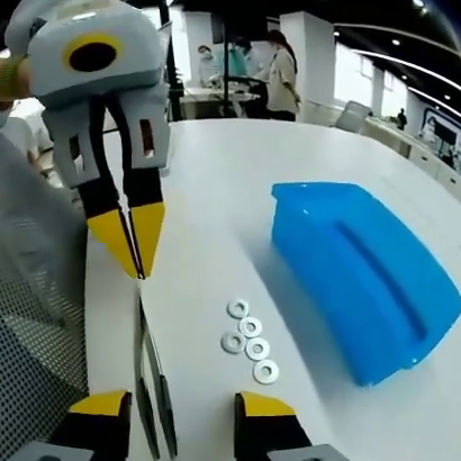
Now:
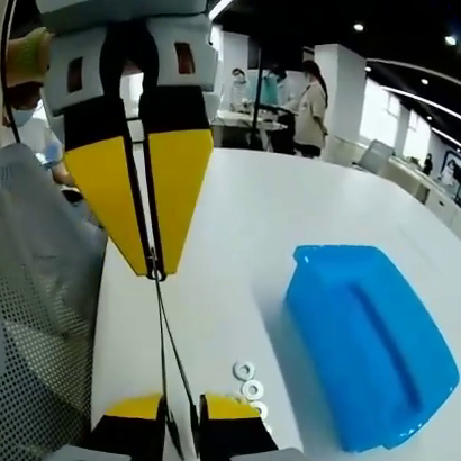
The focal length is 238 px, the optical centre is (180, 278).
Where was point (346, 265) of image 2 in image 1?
[328, 203]
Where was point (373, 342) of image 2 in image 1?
[368, 275]
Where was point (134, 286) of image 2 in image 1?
hidden
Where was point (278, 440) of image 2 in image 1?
[285, 378]
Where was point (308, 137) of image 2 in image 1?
[281, 104]
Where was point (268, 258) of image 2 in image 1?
[249, 206]
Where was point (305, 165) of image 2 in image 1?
[280, 127]
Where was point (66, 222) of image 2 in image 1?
[45, 201]
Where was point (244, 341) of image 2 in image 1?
[234, 282]
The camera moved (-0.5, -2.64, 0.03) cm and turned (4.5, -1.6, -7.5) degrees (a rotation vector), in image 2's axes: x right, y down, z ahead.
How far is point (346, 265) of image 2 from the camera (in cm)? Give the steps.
Same point in image 1: (328, 203)
Lens distortion: too large to triangulate
Estimated depth: about 19.5 cm
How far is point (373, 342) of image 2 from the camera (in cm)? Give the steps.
Same point in image 1: (368, 275)
Lens distortion: too large to triangulate
Estimated depth: about 16.3 cm
